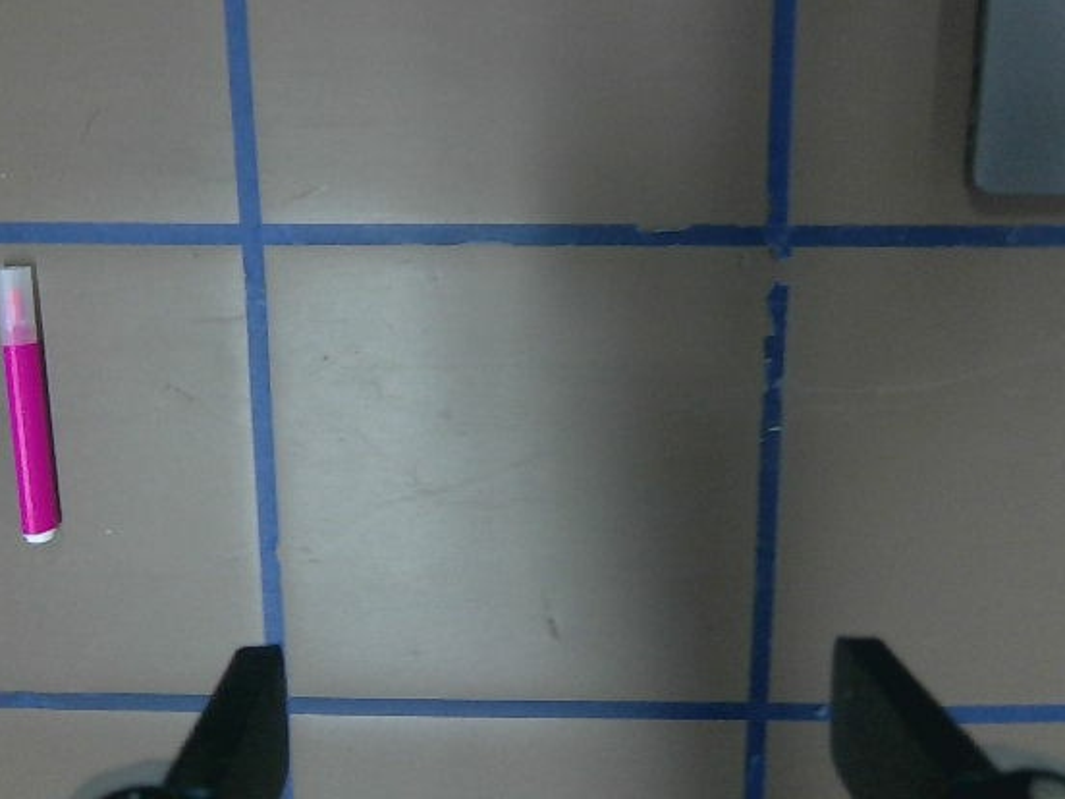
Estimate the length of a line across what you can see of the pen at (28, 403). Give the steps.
Real span: about 13.3 cm
Edge pixels: (13, 264), (43, 540)
Apparent span = sqrt((43 - 13)^2 + (540 - 264)^2) = 278 px
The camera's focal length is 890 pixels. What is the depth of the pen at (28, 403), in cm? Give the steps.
Distance from the camera = focal length * real span / apparent span = 890 * 13.3 / 278 = 42.6 cm
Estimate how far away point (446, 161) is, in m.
0.403
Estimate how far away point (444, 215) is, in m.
0.408
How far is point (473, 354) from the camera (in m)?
0.420
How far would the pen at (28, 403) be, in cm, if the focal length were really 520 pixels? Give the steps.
Distance from the camera = focal length * real span / apparent span = 520 * 13.3 / 278 = 24.9 cm
